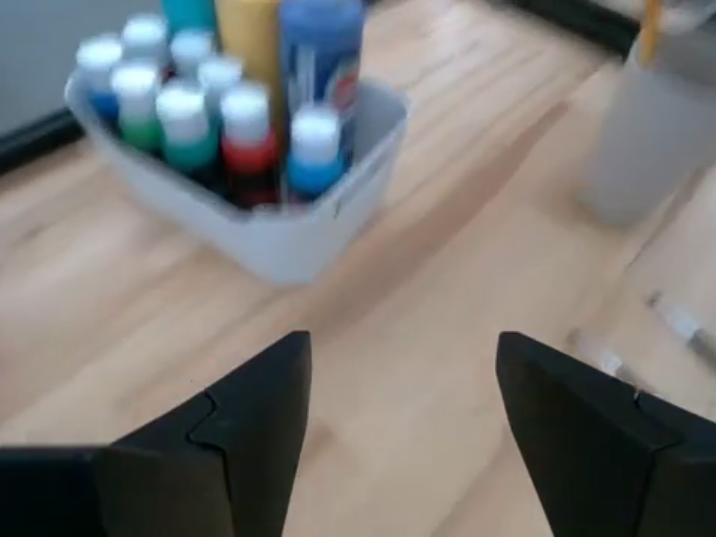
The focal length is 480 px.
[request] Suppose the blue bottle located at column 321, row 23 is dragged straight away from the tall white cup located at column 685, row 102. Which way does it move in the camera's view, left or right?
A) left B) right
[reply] A) left
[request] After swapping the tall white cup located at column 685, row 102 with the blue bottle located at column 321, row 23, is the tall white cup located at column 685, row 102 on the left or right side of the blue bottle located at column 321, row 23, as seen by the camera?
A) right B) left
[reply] B) left
